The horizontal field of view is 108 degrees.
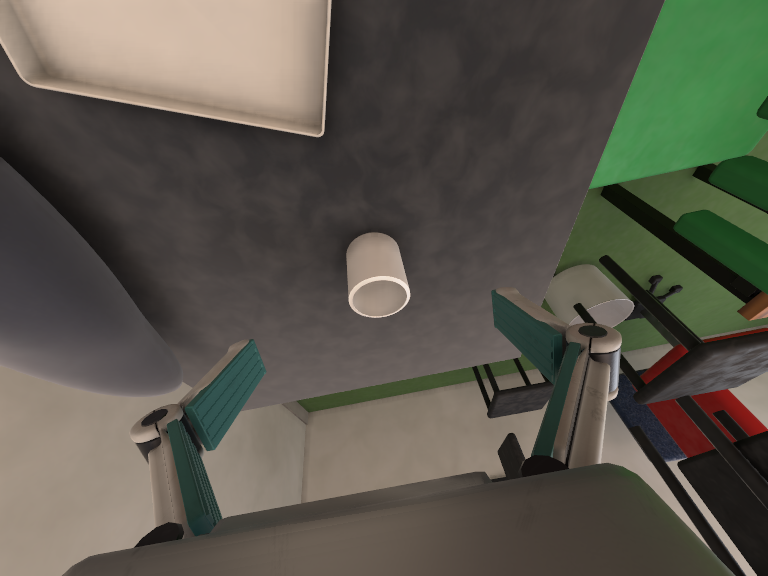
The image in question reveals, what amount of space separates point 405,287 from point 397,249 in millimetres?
80

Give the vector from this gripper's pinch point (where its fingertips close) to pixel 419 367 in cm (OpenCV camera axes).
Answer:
(10.8, 20.3, 63.3)

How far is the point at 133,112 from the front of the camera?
297 mm

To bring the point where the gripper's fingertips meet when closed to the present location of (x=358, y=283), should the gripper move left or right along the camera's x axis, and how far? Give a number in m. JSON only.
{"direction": "left", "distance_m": 0.029}

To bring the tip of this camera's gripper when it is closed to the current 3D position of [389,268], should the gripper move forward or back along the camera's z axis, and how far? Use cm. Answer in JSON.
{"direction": "forward", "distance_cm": 21.7}

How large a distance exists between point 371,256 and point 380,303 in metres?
0.089

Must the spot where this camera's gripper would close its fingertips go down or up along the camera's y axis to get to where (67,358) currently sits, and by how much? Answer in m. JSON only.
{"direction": "down", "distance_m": 0.058}

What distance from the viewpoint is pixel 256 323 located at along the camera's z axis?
572 mm

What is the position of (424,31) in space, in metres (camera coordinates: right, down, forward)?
(0.041, -0.258, 0.280)

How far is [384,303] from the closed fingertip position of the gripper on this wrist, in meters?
0.283

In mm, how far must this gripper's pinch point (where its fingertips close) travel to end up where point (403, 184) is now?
285

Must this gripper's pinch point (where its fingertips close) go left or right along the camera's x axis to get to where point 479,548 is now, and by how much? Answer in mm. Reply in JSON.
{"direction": "right", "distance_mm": 18}

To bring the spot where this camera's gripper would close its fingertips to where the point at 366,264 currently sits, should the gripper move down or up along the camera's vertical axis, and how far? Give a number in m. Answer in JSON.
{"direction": "up", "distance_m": 0.060}

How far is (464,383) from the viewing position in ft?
9.501

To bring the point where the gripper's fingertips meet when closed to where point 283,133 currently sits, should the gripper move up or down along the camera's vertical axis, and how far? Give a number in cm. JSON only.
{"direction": "up", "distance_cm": 21.0}

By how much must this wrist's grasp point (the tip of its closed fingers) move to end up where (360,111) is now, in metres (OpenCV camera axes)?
(-0.022, -0.232, 0.153)

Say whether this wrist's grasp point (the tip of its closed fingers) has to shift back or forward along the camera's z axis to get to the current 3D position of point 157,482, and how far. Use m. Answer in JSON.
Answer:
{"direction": "back", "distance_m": 0.081}

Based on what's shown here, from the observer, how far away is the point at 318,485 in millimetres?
2498

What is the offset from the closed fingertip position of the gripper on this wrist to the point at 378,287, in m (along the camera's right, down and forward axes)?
(-0.004, -0.028, 0.309)

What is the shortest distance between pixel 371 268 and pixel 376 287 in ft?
0.325
